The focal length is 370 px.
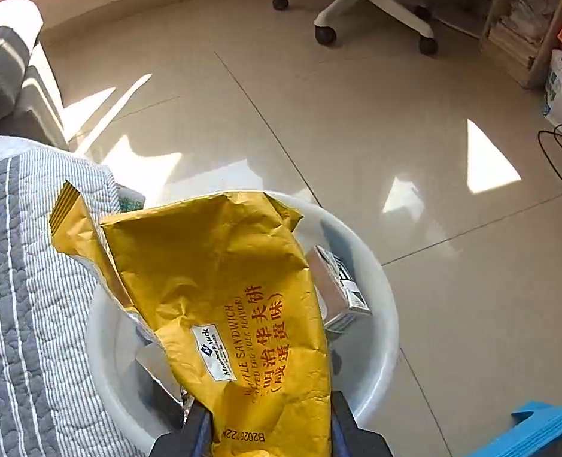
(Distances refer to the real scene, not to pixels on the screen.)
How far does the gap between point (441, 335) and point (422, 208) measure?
0.794ft

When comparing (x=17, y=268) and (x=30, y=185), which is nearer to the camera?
(x=17, y=268)

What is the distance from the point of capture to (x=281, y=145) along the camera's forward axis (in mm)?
733

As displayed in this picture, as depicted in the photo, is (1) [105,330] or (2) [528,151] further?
(2) [528,151]

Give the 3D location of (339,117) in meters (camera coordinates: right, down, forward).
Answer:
(0.128, -0.250, 0.788)

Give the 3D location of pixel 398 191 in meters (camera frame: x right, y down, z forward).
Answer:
(0.219, -0.076, 0.669)

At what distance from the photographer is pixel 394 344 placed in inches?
7.76

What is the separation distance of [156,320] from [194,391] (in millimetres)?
26

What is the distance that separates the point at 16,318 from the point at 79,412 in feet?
0.345

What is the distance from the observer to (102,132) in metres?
0.788

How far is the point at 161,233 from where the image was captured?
11.9 cm

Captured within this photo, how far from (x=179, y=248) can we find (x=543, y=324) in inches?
25.86

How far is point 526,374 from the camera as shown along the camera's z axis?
1.543 feet

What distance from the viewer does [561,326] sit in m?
0.516

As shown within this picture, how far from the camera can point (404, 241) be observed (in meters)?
0.605

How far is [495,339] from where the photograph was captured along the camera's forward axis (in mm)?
505

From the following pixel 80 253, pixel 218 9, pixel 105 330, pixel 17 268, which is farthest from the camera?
pixel 218 9

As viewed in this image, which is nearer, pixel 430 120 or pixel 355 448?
pixel 355 448

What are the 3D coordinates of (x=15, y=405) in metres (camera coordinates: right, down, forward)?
(-0.205, 0.123, 0.203)

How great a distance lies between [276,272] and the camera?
0.117 metres

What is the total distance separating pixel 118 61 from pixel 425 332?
3.609ft

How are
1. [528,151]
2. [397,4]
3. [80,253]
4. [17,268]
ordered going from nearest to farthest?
[80,253]
[17,268]
[528,151]
[397,4]

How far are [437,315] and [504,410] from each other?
19.1 centimetres
